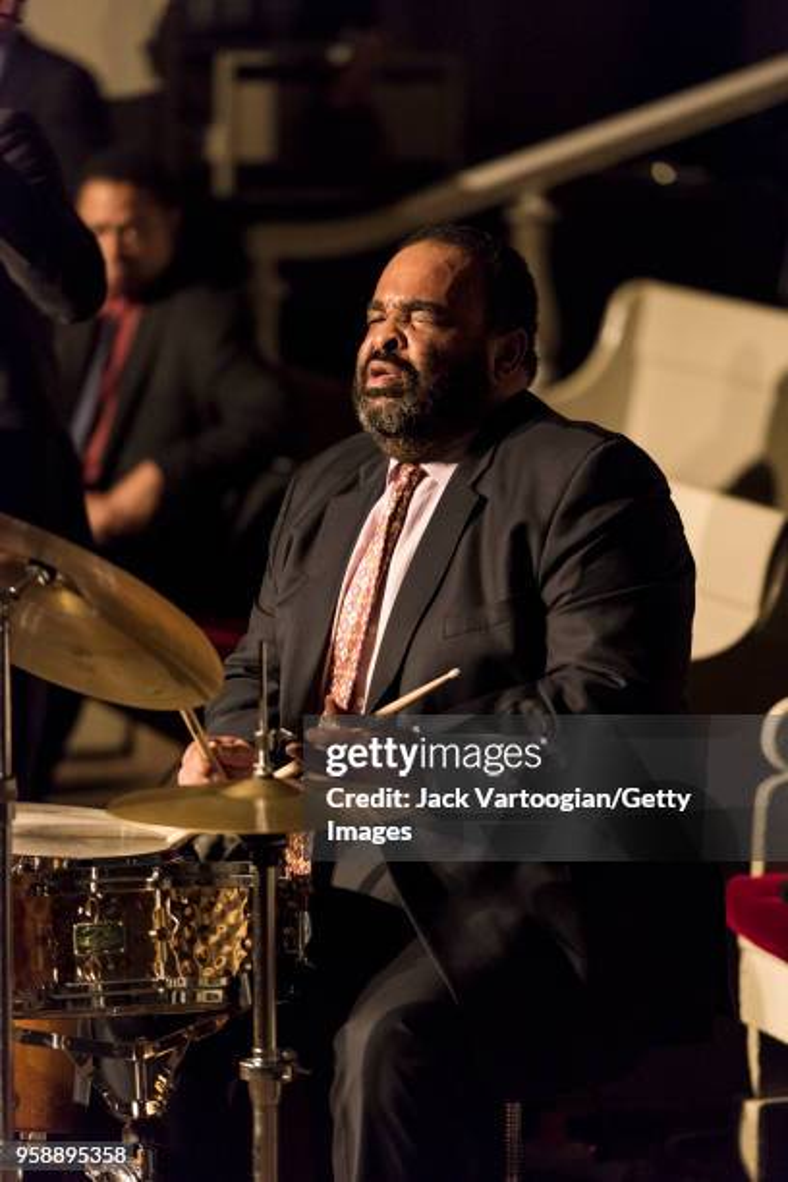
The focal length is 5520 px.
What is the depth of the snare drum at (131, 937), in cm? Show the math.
Edges: (12, 937), (250, 937)
True size ≈ 31.7 cm
Apparent size = 250 − 12 = 238 px
Depth = focal length × true size ÷ apparent size = 5520 × 31.7 ÷ 238 = 735.2 cm
